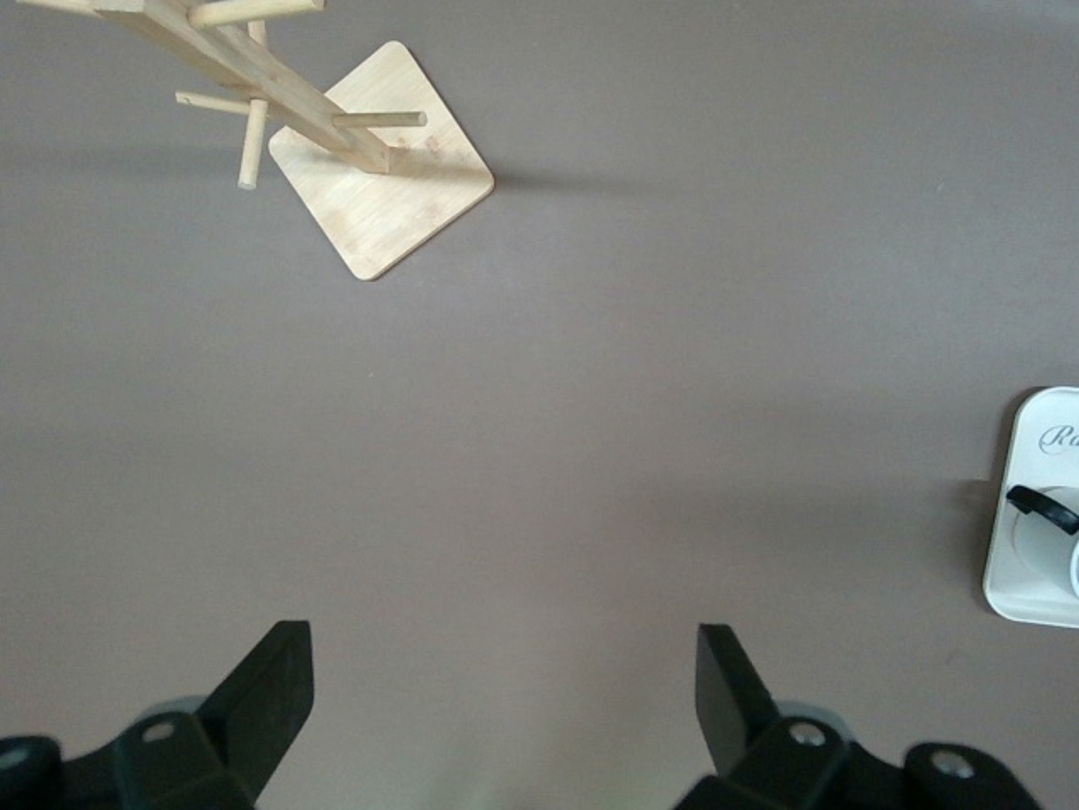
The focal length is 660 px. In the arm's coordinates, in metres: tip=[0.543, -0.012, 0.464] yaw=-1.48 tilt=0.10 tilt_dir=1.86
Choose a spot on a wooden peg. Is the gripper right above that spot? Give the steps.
Wooden peg: pixel (354, 118)
Where the gripper would land: (581, 424)
Gap right in the picture: about -0.150 m
Gap up in the picture: about 0.240 m
Picture right, in the arm's axes = (cos(yaw), sin(yaw)) = (cos(-1.48), sin(-1.48)) = (0.091, -0.996)
Picture up, in the arm's axes = (-sin(yaw), cos(yaw)) = (0.996, 0.091)
Move = gap right * picture right + gap up * picture up = -0.150 * (0.091, -0.996) + 0.240 * (0.996, 0.091) = (0.225, 0.171) m
Target = tip + move = (0.543, -0.012) + (0.225, 0.171) = (0.768, 0.159) m
Length of the move = sqrt(0.225^2 + 0.171^2) = 0.283 m
Lined up (within 0.02 m)? 0.283 >= 0.02, so no
